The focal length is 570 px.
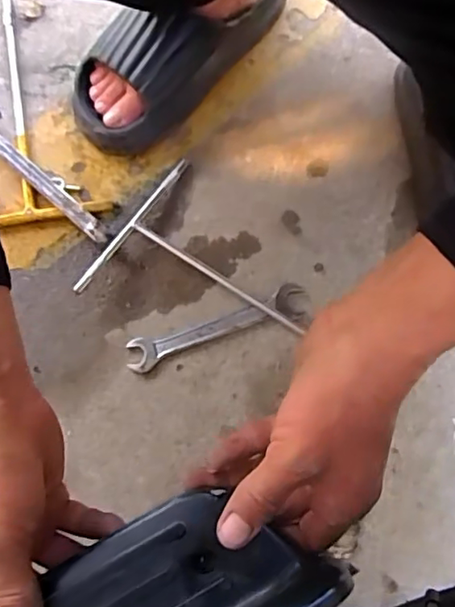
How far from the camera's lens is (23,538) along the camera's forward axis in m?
0.271

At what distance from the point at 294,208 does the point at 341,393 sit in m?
0.414

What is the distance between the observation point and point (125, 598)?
11.04 inches

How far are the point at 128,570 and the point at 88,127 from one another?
1.646ft

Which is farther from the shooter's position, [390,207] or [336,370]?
[390,207]

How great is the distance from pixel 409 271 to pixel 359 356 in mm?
47

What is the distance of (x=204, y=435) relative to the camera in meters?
0.565

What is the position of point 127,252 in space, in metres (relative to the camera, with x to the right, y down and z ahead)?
(-0.106, -0.052, 0.628)

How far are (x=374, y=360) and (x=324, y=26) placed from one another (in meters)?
0.580

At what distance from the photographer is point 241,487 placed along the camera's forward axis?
28.1cm

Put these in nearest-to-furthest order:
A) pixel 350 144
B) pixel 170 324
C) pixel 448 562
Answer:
pixel 448 562
pixel 170 324
pixel 350 144

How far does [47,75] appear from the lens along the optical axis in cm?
71.0

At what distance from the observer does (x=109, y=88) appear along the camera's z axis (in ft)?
2.207

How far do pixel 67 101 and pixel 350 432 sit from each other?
575mm

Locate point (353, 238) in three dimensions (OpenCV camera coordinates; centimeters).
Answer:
(13.5, -6.8, 62.6)

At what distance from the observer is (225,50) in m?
0.679

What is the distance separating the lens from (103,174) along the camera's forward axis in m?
0.666

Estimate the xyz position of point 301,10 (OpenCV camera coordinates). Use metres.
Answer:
(0.089, -0.340, 0.729)

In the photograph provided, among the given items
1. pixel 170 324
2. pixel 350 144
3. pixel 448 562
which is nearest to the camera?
pixel 448 562

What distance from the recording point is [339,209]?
63.9 cm

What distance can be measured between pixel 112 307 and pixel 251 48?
34.3 centimetres

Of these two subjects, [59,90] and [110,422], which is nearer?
[110,422]

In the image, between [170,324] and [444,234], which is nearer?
[444,234]
